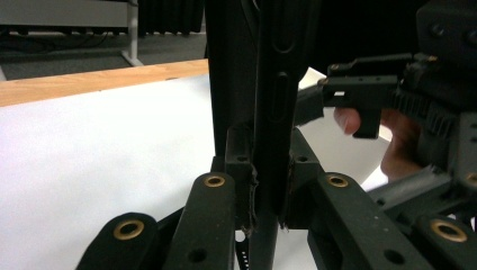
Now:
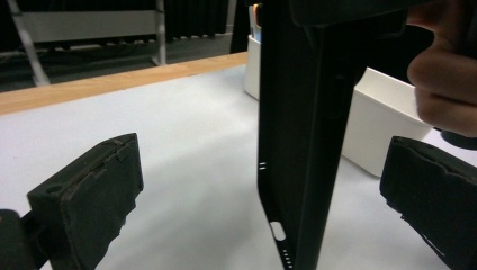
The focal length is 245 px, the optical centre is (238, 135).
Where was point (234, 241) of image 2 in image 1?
hidden
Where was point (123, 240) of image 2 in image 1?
hidden
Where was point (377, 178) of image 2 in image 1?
hidden
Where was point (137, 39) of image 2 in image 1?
[106, 31]
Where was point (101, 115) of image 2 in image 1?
[76, 119]
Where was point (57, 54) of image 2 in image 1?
[13, 39]
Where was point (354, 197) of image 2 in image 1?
hidden
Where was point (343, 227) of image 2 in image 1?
hidden
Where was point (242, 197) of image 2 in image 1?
hidden
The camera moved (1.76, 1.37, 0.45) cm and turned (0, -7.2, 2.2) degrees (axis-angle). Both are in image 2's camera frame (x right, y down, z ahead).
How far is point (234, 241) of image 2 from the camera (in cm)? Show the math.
Same point in image 1: hidden, so can't triangulate
Depth by eye: about 21.6 cm
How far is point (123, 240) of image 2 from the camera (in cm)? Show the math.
Same point in image 1: hidden, so can't triangulate
Depth by eye: about 20.1 cm
